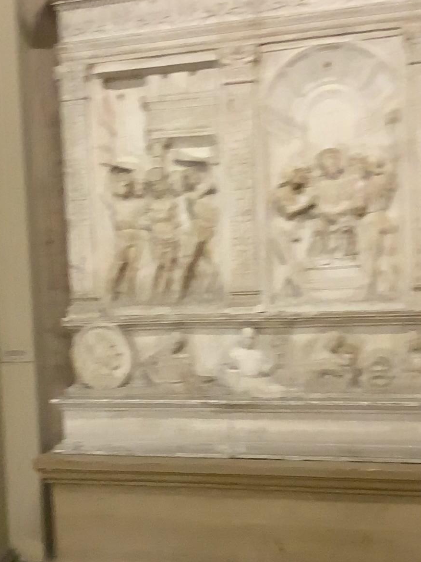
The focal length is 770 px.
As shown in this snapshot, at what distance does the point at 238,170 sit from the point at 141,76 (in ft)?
2.02

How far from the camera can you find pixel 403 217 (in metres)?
3.29

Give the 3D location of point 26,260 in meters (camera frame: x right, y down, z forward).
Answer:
(-0.89, -0.10, 3.69)

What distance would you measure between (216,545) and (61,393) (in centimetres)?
100

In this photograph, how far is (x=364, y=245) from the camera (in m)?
3.33

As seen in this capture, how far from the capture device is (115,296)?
3556 mm

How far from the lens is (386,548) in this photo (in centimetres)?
317

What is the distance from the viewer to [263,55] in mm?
3399

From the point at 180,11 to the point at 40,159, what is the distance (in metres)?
0.95

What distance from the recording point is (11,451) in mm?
3623

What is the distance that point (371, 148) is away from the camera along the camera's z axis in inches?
131

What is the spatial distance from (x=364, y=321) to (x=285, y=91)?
105cm

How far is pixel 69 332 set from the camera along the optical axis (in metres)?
3.64

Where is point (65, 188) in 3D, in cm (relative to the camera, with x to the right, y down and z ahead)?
(-68, -43, 362)

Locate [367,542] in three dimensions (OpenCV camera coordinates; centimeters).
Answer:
(66, 109, 319)

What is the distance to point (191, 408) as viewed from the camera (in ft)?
11.1
